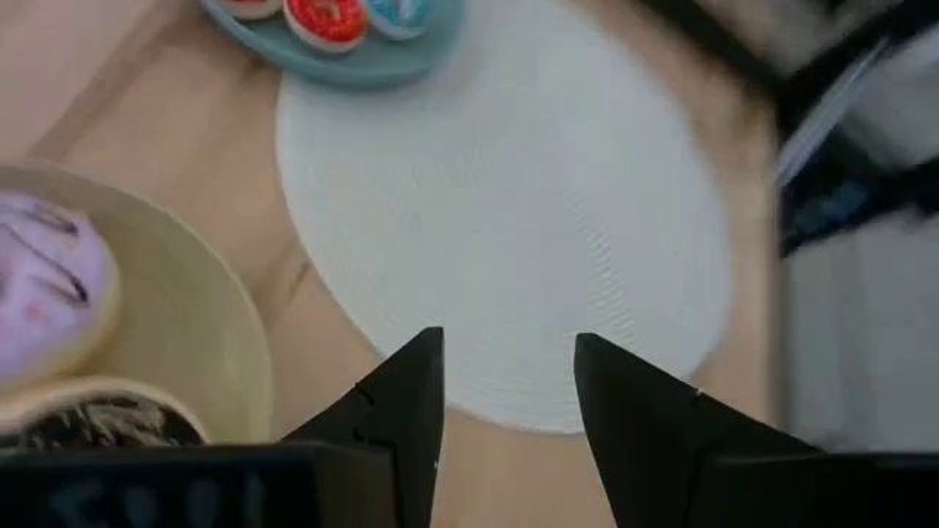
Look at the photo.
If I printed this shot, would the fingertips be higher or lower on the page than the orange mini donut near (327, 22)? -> Lower
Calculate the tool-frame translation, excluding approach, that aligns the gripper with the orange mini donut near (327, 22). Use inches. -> Left: 3.9 inches, then up: 3.9 inches
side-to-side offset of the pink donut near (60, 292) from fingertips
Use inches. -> Left: 6.2 inches
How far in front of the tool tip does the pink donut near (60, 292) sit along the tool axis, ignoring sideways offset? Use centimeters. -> About 5.8 centimeters
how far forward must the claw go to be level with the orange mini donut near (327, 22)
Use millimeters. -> About 223 millimeters
